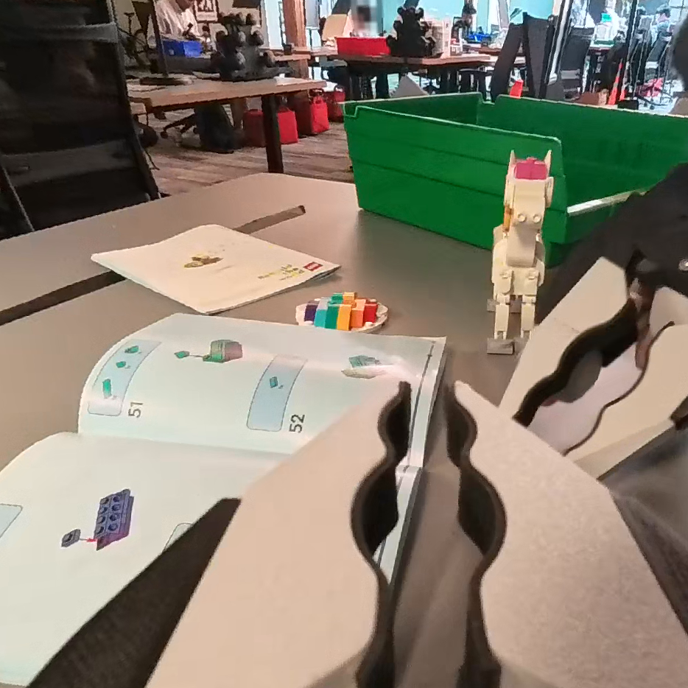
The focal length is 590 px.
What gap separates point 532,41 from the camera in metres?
2.41

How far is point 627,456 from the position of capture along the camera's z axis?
218 mm

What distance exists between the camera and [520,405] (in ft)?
0.81

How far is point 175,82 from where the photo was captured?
10.901ft

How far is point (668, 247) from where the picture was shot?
238 millimetres

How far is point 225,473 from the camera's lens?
0.850 feet

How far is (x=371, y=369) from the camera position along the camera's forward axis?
1.042 feet

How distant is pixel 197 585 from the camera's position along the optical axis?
0.259ft

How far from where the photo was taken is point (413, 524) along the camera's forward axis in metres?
0.24

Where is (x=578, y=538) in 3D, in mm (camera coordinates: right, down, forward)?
(35, 29, 80)
